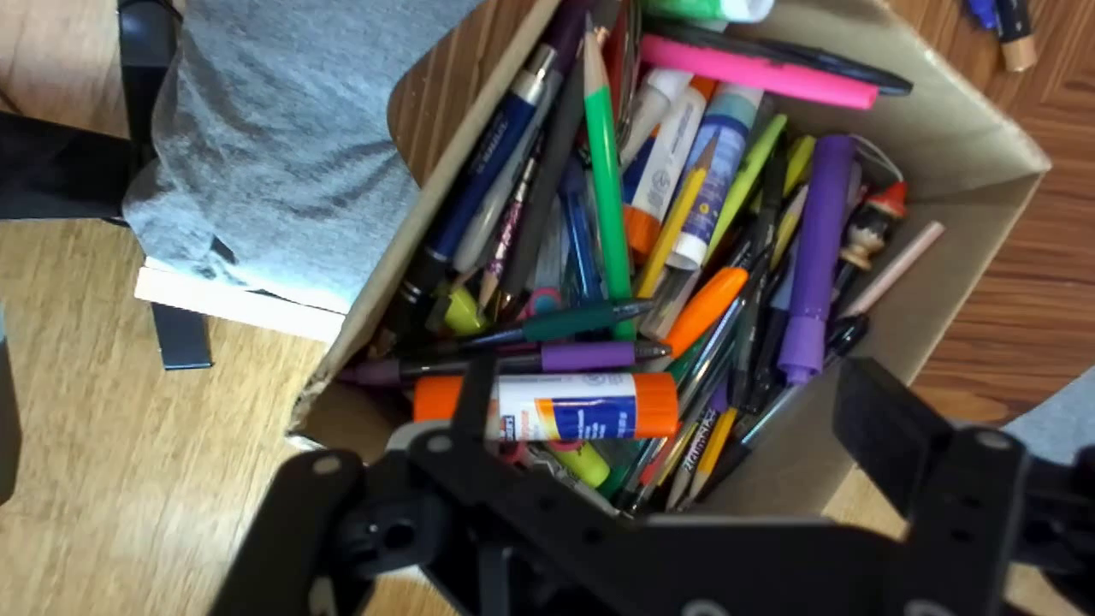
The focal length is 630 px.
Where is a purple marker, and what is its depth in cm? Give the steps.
Position in the image: (821, 249)
Edge pixels: (796, 384), (834, 135)
Size in the image = √((834 − 796)² + (384 − 135)²) = 252 px
Real size ≈ 12.0 cm
Depth = focal length × real size / size in the image = 630 × 12.0 / 252 = 30.0 cm
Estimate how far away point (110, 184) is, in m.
0.80
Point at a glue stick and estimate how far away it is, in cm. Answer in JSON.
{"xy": [573, 405], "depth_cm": 24.8}
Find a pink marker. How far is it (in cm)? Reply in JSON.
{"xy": [761, 72], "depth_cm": 23.1}
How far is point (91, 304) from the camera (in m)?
1.15
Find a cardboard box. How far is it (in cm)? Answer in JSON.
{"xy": [967, 145], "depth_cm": 25.9}
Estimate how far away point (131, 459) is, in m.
1.22
